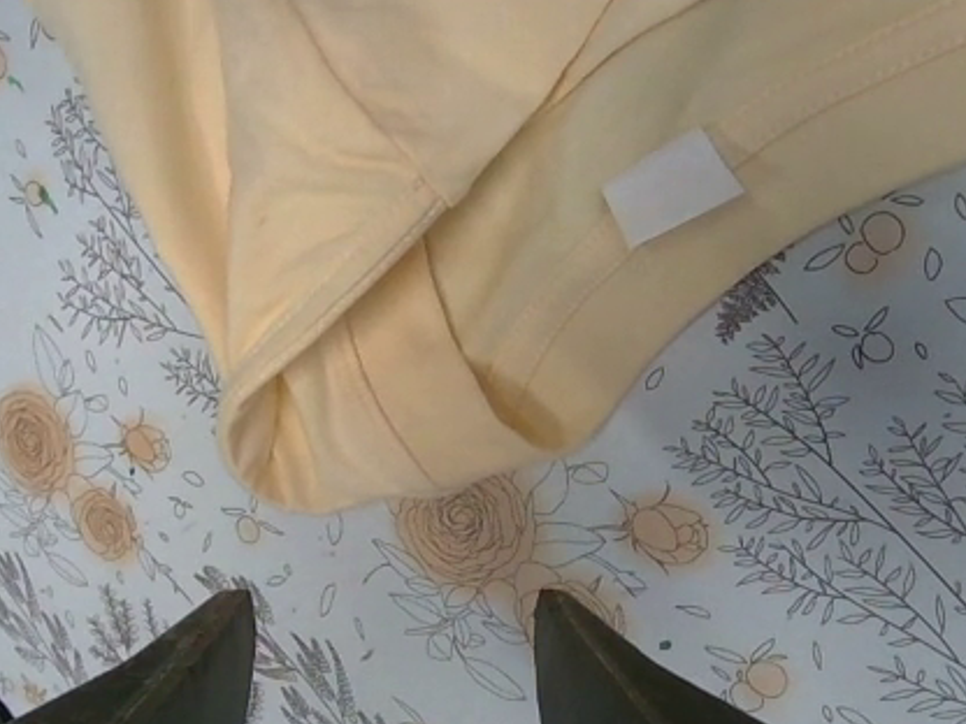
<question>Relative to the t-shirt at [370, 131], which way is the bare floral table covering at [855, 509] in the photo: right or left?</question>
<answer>Right</answer>
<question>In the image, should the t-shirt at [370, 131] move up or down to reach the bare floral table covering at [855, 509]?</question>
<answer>Down</answer>
